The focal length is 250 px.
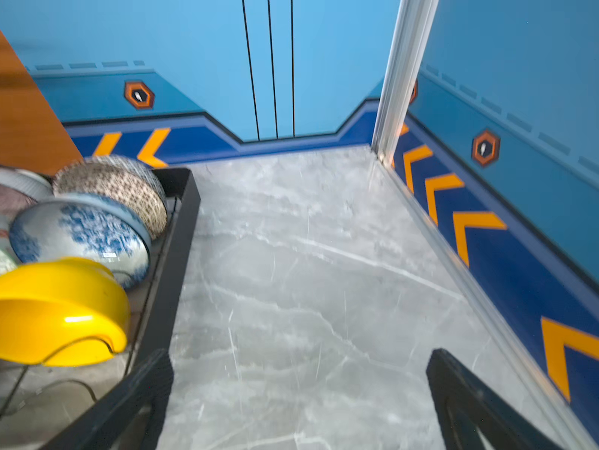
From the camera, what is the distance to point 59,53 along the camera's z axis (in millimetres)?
364

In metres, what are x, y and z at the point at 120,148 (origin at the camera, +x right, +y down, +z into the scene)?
(-0.331, -0.133, 0.470)

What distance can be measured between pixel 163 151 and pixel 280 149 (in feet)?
0.750

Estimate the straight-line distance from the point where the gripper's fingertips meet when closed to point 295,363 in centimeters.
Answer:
17.9

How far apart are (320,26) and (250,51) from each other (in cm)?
12.0

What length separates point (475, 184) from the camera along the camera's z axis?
0.349 m

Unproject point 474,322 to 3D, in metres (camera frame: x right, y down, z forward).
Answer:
(0.196, 0.102, 0.281)

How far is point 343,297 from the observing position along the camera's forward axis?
301 mm

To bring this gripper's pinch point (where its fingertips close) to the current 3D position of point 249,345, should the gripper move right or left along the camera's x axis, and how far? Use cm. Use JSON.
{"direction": "left", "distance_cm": 5.2}

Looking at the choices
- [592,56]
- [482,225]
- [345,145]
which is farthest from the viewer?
[345,145]

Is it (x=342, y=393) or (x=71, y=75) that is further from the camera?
(x=71, y=75)

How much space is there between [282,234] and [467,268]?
0.285 meters

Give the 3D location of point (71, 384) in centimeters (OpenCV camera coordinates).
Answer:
(-21.4, 14.0, 24.5)

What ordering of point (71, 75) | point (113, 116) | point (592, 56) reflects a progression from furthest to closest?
point (113, 116)
point (71, 75)
point (592, 56)

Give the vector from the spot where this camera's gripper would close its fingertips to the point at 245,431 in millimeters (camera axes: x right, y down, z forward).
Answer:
(-47, 117, 125)

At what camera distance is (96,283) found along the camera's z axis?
0.214 metres

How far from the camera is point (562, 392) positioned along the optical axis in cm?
27.4

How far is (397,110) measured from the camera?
486 millimetres

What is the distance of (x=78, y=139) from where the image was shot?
0.446 metres

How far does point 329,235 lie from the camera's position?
0.364m

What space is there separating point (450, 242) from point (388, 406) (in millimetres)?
277

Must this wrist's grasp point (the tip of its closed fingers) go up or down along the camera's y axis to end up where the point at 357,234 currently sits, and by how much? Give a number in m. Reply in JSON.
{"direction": "up", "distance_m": 0.035}

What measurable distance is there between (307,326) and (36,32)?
1.685 feet

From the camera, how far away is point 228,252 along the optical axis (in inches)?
13.54

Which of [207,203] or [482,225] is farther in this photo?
[207,203]

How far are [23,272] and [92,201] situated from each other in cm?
6.9

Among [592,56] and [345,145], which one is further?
[345,145]
